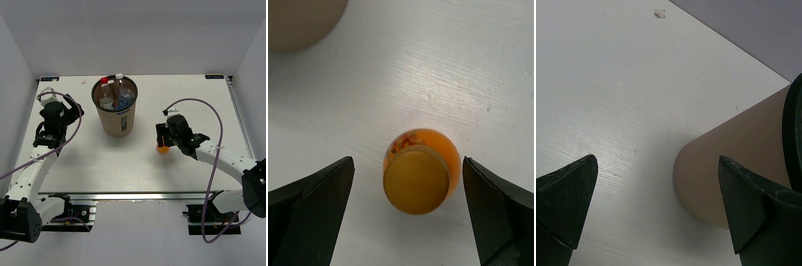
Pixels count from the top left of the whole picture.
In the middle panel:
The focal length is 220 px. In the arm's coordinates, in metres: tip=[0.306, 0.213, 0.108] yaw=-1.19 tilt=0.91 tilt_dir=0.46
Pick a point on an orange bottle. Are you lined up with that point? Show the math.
Orange bottle: pixel (419, 169)
Spot straight below the gripper: (407, 162)
Gap right in the picture ≈ 0.010 m
Gap up in the picture ≈ -0.002 m
Picture right, in the arm's axes = (cos(yaw), sin(yaw)) = (cos(-1.19), sin(-1.19)) = (0.372, -0.928)
Picture up, in the arm's axes = (-sin(yaw), cos(yaw)) = (0.928, 0.372)
Move = gap right × picture right + gap up × picture up = 0.010 × (0.372, -0.928) + (-0.002) × (0.928, 0.372) = (0.002, -0.010) m
New position = tip + move = (0.306, 0.213) + (0.002, -0.010) = (0.308, 0.203) m
Length of the move = √(0.002² + (-0.010)²) = 0.010 m
Lined up (within 0.02 m)? 0.010 < 0.02, so yes
